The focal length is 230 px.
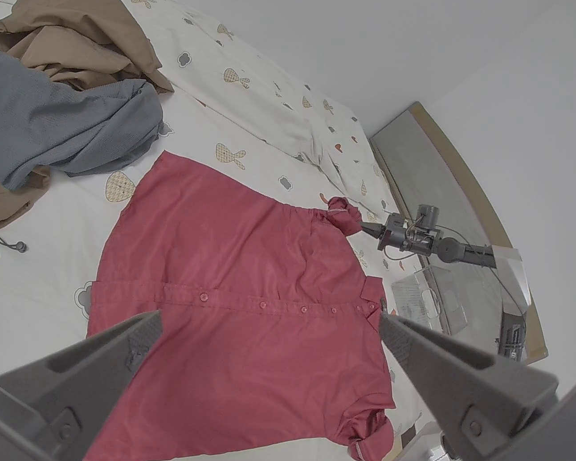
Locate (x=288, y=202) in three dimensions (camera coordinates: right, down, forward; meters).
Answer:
(0.000, -0.069, 0.574)

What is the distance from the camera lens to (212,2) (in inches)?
23.71

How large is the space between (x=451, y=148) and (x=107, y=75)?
1.484 metres

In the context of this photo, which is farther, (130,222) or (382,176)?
(382,176)

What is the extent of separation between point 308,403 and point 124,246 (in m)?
0.390

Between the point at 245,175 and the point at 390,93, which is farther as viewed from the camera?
the point at 390,93

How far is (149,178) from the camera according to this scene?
33.2 centimetres

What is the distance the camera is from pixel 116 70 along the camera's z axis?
0.248 meters

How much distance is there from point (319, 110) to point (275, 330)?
88.1 centimetres

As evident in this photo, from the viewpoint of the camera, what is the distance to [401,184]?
1.265 m

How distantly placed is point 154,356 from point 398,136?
1.573 metres

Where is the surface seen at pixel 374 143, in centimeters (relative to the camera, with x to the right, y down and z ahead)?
(59.2, -57.4, 144.2)

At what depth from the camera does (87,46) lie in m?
0.196

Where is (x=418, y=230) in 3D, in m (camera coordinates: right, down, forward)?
(0.324, 0.004, 0.539)

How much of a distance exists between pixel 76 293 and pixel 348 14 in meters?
1.251

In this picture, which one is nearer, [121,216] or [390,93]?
[121,216]

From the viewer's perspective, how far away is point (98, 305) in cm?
22.4

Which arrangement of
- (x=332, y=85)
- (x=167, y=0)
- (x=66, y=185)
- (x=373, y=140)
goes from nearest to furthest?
(x=66, y=185)
(x=167, y=0)
(x=332, y=85)
(x=373, y=140)

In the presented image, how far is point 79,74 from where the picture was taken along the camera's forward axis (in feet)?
0.617

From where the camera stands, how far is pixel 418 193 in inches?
45.86

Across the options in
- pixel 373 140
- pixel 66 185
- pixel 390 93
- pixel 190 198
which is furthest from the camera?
pixel 373 140

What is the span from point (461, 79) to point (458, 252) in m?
1.371

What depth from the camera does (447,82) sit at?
1.106 m
